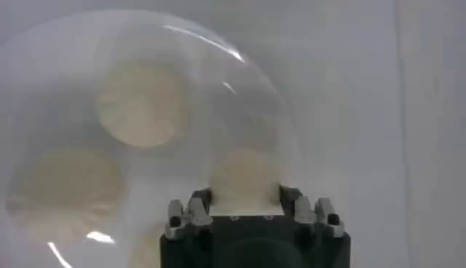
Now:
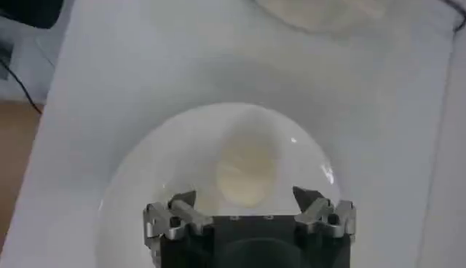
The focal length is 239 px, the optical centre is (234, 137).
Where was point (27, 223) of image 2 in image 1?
out of view
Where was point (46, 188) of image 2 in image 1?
out of view
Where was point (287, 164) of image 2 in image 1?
[202, 82]
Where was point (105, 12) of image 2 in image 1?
out of view
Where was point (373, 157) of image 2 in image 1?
[321, 54]
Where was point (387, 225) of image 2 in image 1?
[358, 133]
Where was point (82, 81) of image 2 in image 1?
out of view
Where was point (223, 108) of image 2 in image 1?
[80, 21]
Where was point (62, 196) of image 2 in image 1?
out of view
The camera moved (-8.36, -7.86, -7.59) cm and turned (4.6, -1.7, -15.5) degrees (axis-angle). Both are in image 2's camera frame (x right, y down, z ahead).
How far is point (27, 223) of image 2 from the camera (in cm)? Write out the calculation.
Same point in image 1: out of view, so can't triangulate
Estimated depth: about 24.5 cm
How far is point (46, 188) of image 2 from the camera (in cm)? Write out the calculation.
Same point in image 1: out of view, so can't triangulate
Estimated depth: about 25.0 cm
